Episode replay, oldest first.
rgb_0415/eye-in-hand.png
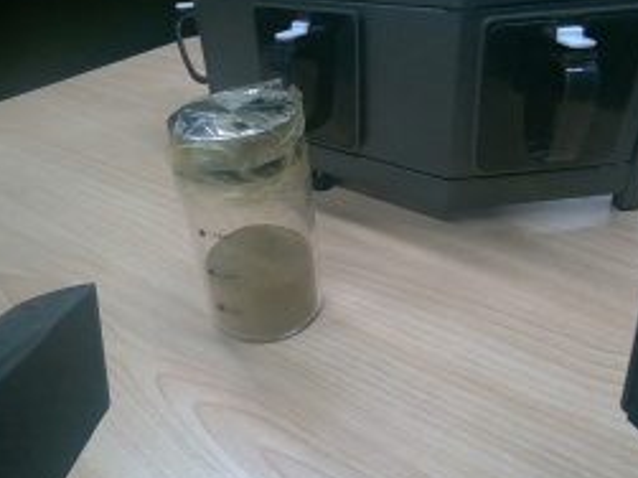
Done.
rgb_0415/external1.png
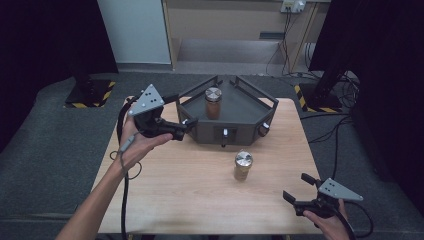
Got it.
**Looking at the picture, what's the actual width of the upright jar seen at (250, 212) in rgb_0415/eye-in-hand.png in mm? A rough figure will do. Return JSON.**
{"result_mm": 52}

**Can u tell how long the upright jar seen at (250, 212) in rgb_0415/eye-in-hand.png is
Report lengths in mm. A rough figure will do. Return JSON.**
{"result_mm": 113}

